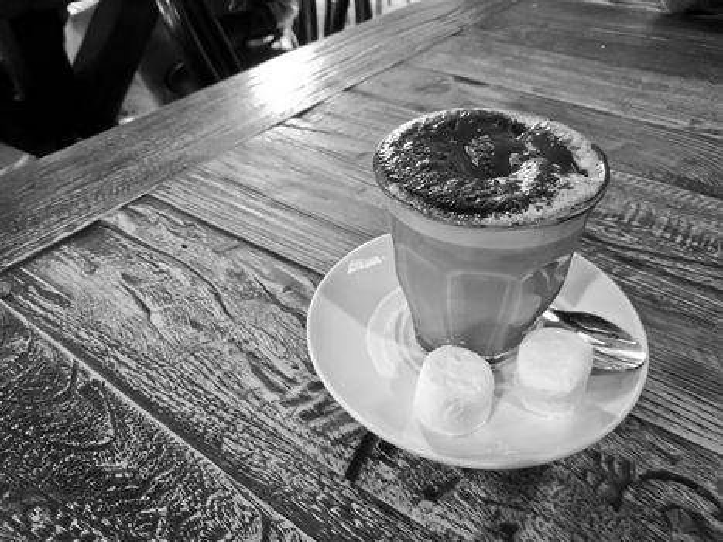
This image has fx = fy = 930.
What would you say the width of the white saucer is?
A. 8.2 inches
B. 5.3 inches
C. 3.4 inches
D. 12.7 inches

B

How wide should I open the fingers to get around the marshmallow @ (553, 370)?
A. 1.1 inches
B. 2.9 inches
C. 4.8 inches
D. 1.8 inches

A

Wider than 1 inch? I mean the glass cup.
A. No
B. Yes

B

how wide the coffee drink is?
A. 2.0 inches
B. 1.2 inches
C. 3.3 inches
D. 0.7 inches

C

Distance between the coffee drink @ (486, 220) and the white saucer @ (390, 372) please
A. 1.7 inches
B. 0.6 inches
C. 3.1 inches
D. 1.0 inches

C

